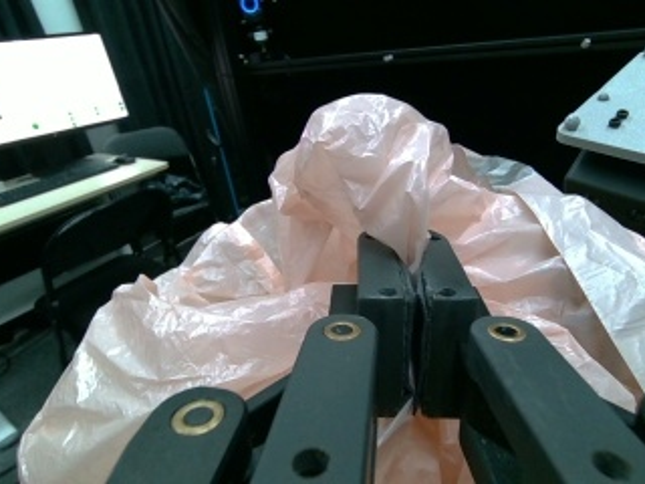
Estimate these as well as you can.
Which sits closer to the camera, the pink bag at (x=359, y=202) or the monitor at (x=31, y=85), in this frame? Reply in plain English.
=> The pink bag, I think.
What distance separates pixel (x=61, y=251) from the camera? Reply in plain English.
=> 1.31 m or so.
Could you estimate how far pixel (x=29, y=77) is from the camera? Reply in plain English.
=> About 1.77 m from the camera.
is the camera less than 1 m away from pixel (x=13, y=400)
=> Nope
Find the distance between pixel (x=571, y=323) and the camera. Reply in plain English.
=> About 0.10 m from the camera.
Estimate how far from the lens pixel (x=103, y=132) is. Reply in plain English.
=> Its depth is about 2.38 m.
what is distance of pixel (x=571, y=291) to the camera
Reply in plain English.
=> Roughly 0.11 m from the viewpoint.
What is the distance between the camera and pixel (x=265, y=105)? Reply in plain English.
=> Estimated at 1.70 m.
